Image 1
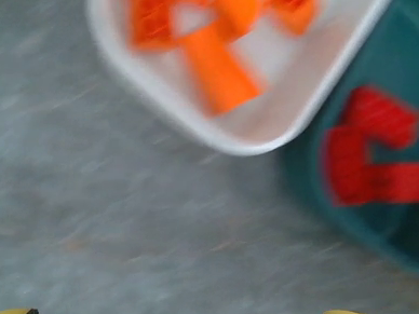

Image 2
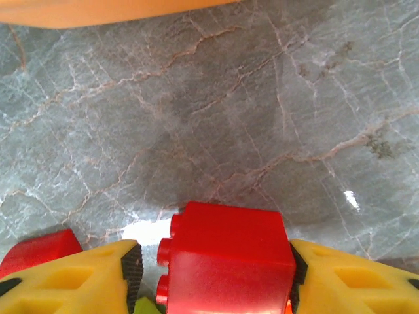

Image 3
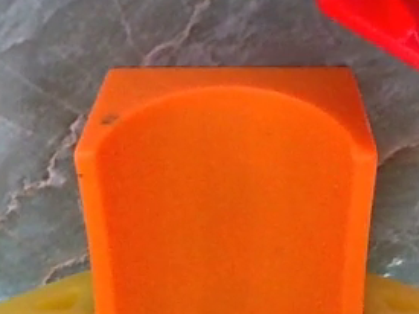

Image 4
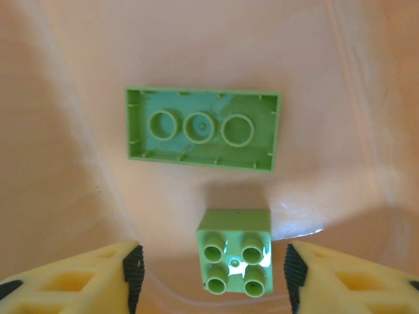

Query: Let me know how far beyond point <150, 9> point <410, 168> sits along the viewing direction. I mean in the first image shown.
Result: ~7.2 cm
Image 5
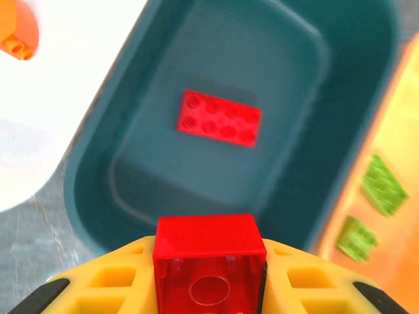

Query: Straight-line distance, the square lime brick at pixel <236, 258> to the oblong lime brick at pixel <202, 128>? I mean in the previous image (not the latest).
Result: ~5.7 cm
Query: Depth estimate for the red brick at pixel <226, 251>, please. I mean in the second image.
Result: ~7.7 cm
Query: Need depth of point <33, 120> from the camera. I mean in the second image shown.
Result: ~10.3 cm
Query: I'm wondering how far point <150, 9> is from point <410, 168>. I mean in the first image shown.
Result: ~24.9 cm
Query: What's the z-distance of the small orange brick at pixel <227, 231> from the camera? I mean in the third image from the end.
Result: ~7.7 cm
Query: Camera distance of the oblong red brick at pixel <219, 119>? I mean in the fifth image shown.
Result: ~20.0 cm
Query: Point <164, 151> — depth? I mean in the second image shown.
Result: ~10.1 cm
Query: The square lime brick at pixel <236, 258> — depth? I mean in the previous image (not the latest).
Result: ~11.0 cm
